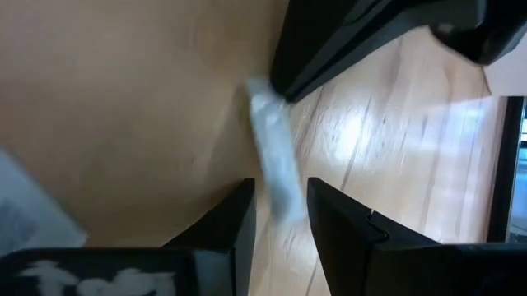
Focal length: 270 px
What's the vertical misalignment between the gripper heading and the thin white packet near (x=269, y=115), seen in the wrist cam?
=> up: 2.8 cm
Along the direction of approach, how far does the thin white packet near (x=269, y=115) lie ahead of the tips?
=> about 1.8 cm
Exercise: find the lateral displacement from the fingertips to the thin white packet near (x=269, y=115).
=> left: 0.8 cm
